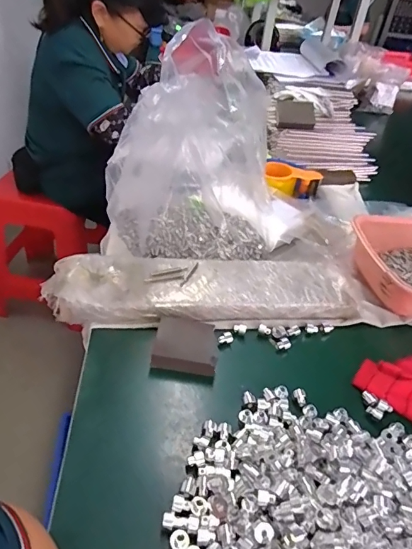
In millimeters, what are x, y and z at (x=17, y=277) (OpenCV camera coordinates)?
(-636, 12, 1403)

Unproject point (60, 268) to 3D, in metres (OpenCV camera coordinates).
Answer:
(-0.212, -0.009, 0.605)

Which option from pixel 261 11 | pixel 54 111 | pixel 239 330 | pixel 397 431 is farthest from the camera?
pixel 261 11

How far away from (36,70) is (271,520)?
1119mm

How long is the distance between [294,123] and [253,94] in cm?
30.8

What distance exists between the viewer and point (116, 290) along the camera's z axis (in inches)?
22.54

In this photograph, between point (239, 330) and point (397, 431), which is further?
point (239, 330)

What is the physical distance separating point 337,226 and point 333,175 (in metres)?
0.233

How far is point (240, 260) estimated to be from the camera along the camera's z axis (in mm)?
677

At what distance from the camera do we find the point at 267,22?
59.27 inches

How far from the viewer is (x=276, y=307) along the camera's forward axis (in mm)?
611

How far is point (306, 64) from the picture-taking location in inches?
49.41

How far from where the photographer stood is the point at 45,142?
43.54 inches

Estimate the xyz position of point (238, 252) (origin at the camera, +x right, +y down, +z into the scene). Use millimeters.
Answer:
(53, -37, 690)

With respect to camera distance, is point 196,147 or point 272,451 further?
point 196,147

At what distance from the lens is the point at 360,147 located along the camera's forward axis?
42.13 inches

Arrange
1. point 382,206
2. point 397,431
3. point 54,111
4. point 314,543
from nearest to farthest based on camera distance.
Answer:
point 314,543
point 397,431
point 382,206
point 54,111

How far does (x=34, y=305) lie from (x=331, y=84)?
1203mm

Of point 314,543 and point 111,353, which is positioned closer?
point 314,543

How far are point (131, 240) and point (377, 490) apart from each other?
1.682ft

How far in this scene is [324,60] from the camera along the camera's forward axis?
1.256 m

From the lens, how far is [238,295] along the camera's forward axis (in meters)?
0.605

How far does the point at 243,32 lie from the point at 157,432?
1.633 m
